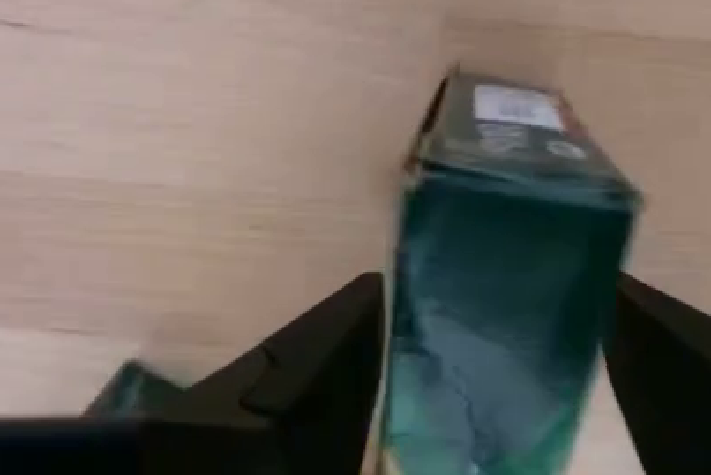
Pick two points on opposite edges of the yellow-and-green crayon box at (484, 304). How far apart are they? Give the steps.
Physical size ≈ 2.8 cm
Endpoints: (391, 291), (608, 322)
Size in the image = sqrt((608 - 391)^2 + (322 - 291)^2) = 219 px
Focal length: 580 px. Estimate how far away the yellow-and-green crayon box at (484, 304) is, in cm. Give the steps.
Distance from the camera = focal length * physical size / size in the image = 580 * 2.8 / 219 = 7.4 cm
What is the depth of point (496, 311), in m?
0.070
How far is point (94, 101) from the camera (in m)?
0.133
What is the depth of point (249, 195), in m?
0.141
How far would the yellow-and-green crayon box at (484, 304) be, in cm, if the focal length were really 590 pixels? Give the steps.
Distance from the camera = focal length * physical size / size in the image = 590 * 2.8 / 219 = 7.5 cm
